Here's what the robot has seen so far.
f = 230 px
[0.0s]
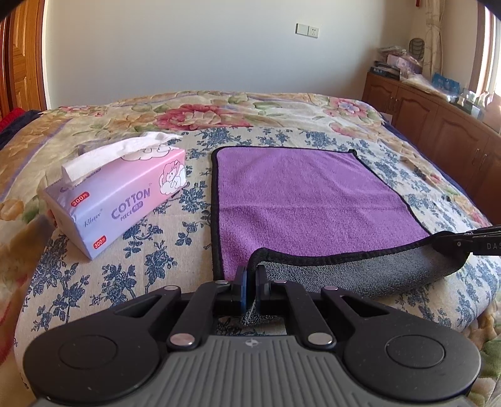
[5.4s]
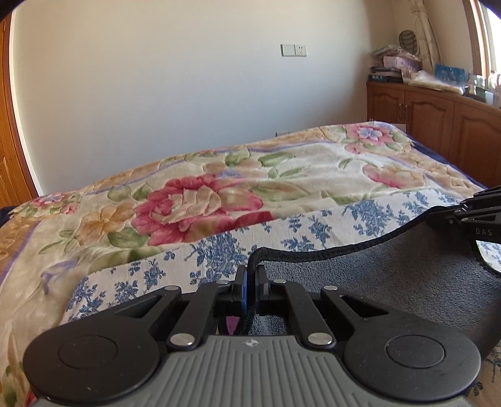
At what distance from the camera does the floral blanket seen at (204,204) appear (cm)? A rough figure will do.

45 centimetres

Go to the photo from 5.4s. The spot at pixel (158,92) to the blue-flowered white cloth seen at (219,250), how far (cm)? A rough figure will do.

127 centimetres

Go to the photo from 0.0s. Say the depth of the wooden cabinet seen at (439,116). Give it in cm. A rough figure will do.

94 centimetres

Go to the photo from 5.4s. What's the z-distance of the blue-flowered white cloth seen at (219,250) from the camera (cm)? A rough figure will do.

30 centimetres

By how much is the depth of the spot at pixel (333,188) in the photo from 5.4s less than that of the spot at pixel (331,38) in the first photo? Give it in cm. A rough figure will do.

83 centimetres

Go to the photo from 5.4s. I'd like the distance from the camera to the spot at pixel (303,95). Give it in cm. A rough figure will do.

137 centimetres

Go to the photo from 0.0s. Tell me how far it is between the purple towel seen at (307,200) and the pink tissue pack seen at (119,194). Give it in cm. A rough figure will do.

21 centimetres

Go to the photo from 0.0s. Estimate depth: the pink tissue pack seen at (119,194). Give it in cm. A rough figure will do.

19 centimetres

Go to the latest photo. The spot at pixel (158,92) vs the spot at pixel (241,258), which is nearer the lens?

the spot at pixel (241,258)

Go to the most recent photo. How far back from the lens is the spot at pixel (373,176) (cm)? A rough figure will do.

47 centimetres

